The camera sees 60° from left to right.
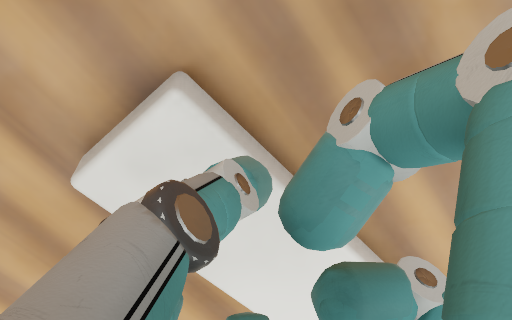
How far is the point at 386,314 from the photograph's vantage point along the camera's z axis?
0.11 m

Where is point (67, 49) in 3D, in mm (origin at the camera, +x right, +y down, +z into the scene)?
(-75, -44, 176)

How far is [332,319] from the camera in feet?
0.35

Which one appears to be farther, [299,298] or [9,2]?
[299,298]

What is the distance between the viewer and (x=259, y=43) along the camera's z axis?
176 mm

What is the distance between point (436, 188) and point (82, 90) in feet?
0.57

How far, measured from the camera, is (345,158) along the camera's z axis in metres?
0.09

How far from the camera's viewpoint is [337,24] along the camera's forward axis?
0.566 ft

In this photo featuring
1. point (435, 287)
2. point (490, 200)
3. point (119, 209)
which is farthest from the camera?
point (435, 287)

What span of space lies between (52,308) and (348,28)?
15.3 centimetres

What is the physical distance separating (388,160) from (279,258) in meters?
0.14

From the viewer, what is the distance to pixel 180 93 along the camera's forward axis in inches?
6.52

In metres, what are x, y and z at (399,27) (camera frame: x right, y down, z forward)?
(0.056, -0.052, 0.174)

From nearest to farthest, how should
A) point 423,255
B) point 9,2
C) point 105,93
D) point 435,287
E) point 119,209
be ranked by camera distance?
1. point 119,209
2. point 435,287
3. point 9,2
4. point 105,93
5. point 423,255

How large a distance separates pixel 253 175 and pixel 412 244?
0.498 feet

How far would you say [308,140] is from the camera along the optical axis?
20.3 centimetres

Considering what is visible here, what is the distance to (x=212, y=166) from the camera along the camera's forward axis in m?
0.13

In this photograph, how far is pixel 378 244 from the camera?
0.24 meters

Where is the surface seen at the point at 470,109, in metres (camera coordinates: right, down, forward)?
(0.032, -0.007, 0.065)

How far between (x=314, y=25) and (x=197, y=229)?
0.12m

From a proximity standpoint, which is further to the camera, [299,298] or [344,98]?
[299,298]

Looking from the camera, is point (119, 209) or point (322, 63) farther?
point (322, 63)

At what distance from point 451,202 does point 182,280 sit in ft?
0.62
